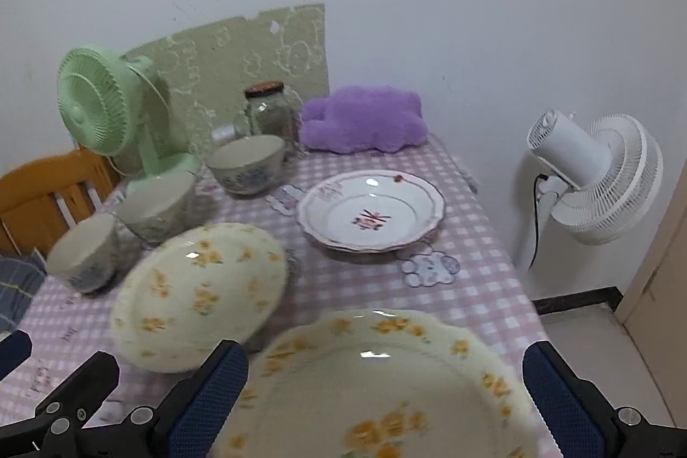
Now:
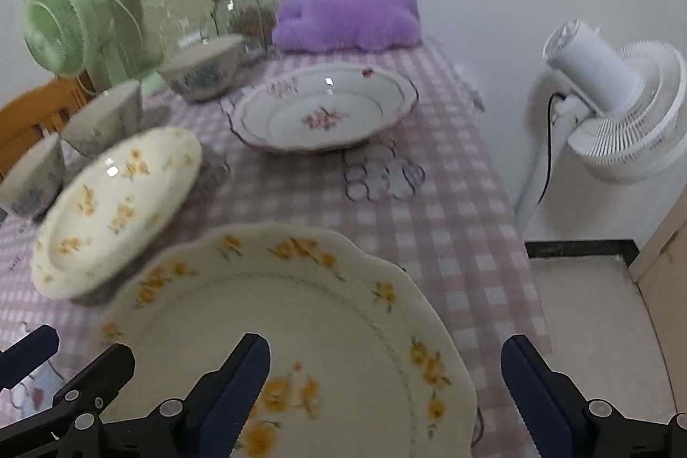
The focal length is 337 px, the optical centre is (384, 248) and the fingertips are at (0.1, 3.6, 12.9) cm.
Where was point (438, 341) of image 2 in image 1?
[500, 371]
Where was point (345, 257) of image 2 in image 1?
[429, 327]
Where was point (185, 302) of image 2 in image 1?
[306, 369]
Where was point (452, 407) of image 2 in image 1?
[516, 407]
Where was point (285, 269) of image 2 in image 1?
[384, 340]
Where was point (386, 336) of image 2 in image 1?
[464, 374]
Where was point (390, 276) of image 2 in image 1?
[464, 336]
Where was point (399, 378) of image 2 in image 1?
[477, 398]
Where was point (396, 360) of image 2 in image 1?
[473, 388]
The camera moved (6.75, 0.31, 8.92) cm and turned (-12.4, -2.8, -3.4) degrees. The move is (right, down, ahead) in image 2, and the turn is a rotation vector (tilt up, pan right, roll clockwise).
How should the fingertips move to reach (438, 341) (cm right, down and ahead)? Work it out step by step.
Same point in image 1: (500, 371)
Lens distortion: too large to triangulate
Estimated depth ≈ 14.3 cm
Right of the camera ≈ 2.4 cm
Down from the camera ≈ 4.1 cm
Offset = (right, down, depth) - fingertips = (2.4, 4.1, 14.3) - (0.1, 3.6, 12.9) = (2.3, 0.5, 1.4) cm
Between the fingers? maybe
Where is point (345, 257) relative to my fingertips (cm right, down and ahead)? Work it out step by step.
Same point in image 1: (429, 327)
Lens distortion: small
Corrected for the turn = (429, 327) rotated by (12.4, 2.8, 3.4) degrees = (442, 256)
Disparity in x = 442 - 345 = 97 px
Pixels from centre = 442 - 384 = 58 px
Depth = (focal length · move right - pixels from centre · move ahead) / disparity = (337 · 6.75 - 58 · 8.92) / 97 = (2274.75 - 517.36) / 97 = 1757.39 / 97 = 18.1 cm
Right of the camera = (x - centre x) · depth / focal length = (345 - 384) · 18.1 / 337 = -2.1 cm
Down from the camera = (y - centre y) · depth / focal length = (257 - 248) · 18.1 / 337 = 0.5 cm
Offset = (right, down, depth) - fingertips = (-2.1, 0.5, 18.1) - (0.1, 3.6, 12.9) = (-2.2, -3.1, 5.2) cm
Between the fingers? no
